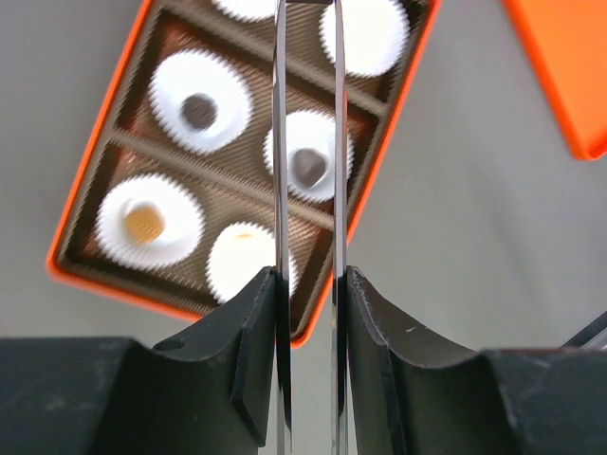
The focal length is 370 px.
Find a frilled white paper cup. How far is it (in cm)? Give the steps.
Location: (188, 76)
Endpoints: (160, 125), (237, 74)
Apparent span = √((237 - 160)² + (125 - 74)²) = 92 px
Real span ≈ 7.3 cm
Distance = focal length · real span / apparent span = 370 · 7.3 / 92 = 29.4 cm
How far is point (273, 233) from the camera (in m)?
0.32
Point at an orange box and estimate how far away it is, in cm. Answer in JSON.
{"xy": [62, 275], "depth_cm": 25.3}
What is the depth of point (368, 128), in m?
0.32
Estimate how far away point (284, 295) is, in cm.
11.1
